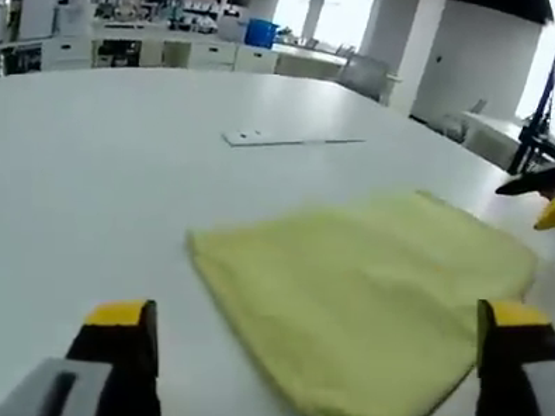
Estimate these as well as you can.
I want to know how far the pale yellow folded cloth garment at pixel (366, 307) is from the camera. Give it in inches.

8.6 inches

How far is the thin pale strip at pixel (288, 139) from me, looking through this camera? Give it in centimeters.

49.3 centimeters

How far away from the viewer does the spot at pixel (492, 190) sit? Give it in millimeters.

521 millimeters

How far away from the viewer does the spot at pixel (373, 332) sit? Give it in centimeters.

20.0 centimeters

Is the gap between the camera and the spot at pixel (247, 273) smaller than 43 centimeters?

yes

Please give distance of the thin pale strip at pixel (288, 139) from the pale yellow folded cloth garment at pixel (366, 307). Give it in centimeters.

34.0 centimeters

